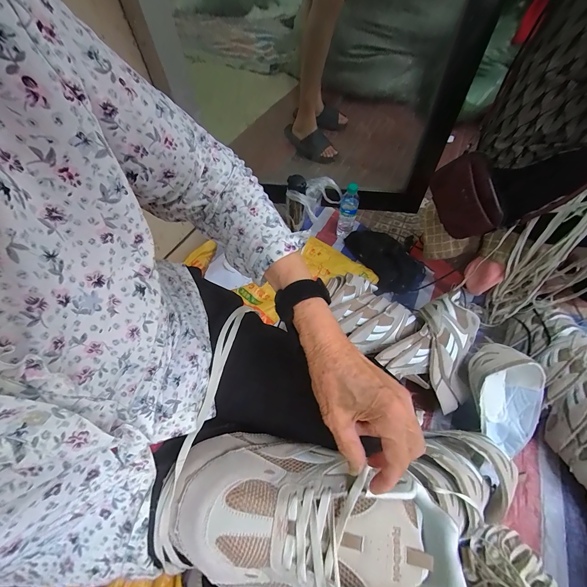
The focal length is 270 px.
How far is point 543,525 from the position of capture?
0.59m

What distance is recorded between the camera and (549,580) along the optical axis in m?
0.53

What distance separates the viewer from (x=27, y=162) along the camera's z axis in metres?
0.16

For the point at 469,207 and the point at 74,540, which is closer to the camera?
the point at 74,540

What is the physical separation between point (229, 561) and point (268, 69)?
266.1cm

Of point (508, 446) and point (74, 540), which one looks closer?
point (74, 540)

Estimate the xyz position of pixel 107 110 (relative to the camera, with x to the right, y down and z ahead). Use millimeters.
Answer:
(-127, -125, 184)

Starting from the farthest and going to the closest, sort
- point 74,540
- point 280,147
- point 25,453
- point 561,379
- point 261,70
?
point 261,70, point 280,147, point 561,379, point 74,540, point 25,453

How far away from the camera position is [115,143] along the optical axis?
197mm

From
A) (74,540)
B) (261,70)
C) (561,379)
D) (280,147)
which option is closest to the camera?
(74,540)

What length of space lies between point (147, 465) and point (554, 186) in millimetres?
891

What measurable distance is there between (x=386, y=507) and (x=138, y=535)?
0.786 ft

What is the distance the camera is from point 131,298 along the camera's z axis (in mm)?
228

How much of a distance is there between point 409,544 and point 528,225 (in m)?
0.73

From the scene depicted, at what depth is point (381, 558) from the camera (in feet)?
0.79

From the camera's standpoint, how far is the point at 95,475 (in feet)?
0.73

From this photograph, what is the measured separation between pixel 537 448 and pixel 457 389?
253 mm

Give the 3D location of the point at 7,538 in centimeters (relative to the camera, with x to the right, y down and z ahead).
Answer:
(-18.8, 16.1, 17.8)

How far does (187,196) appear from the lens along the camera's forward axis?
0.902 feet

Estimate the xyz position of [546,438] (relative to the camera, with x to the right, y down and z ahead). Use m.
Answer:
(0.631, 0.362, 0.673)

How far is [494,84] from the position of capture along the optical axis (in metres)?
1.50

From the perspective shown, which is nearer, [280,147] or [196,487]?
[196,487]

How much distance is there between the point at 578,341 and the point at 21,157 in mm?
1036
